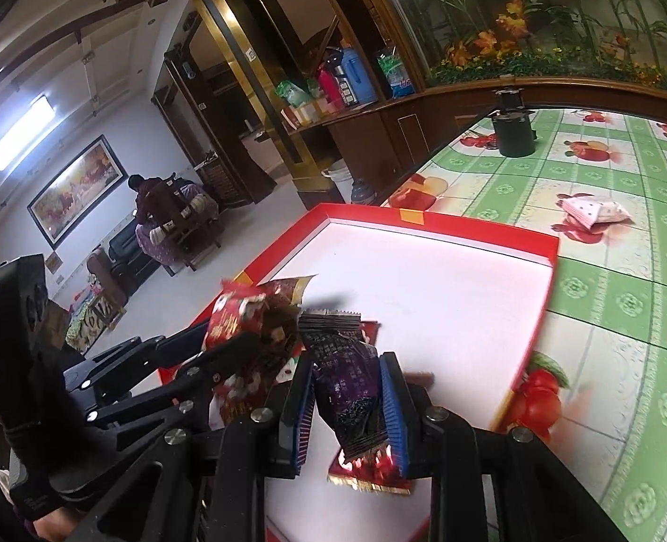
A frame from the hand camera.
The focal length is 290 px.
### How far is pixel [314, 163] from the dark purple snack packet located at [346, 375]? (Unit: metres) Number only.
2.16

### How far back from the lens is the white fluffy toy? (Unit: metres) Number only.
not in this picture

